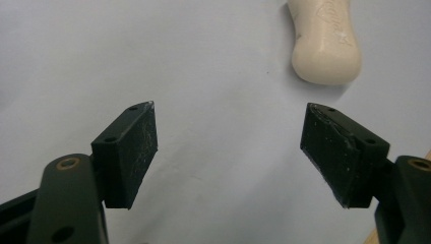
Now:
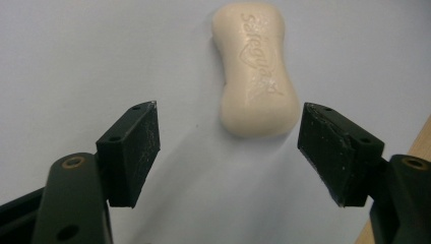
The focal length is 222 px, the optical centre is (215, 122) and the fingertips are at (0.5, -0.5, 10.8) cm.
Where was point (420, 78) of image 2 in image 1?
out of view
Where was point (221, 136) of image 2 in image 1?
[287, 84]
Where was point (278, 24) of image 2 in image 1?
out of view
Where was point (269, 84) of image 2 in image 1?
[341, 37]
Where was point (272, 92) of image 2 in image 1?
[343, 42]
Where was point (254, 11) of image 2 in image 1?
out of view
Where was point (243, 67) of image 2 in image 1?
[319, 21]
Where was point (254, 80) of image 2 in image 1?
[328, 32]
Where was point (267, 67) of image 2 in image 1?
[339, 24]
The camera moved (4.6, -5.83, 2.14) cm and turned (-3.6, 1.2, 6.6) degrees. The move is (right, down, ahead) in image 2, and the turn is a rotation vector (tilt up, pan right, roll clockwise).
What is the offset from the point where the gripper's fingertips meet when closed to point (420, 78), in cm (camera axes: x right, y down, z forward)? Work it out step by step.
Match in image 1: out of view, so can't triangulate
Depth by eye: about 18.3 cm
Right of the camera: about 17.1 cm
Down from the camera: about -3.6 cm
Offset = (right, down, depth) - fingertips = (17.1, -3.6, 18.3) - (0.5, -0.5, 10.8) = (16.6, -3.1, 7.5) cm
If I closed now, would that point be between the fingertips? no
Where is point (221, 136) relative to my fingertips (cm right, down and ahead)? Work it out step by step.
Match in image 1: (287, 84)
Lens distortion: small
With the camera's turn undone = (287, 84) rotated by (3.6, -1.2, -6.6) degrees = (277, 62)
Parallax in y = 62 - 136 = -74 px
Pixels from centre = 62 - 122 = -60 px
Depth = (focal length * move down - pixels from centre * move ahead) / parallax = (222 * (-5.83) - (-60) * 2.14) / (-74) = (-1294.26 - (-128.4)) / (-74) = -1165.86 / (-74) = 15.8 cm
Right of the camera = (x - centre x) * depth / focal length = (221 - 215) * 15.8 / 222 = 0.4 cm
Down from the camera = (y - centre y) * depth / focal length = (136 - 122) * 15.8 / 222 = 1.0 cm
Offset = (right, down, depth) - fingertips = (0.4, 1.0, 15.8) - (0.5, -0.5, 10.8) = (-0.1, 1.5, 5.0) cm
If I closed now, would that point be between the fingertips? no
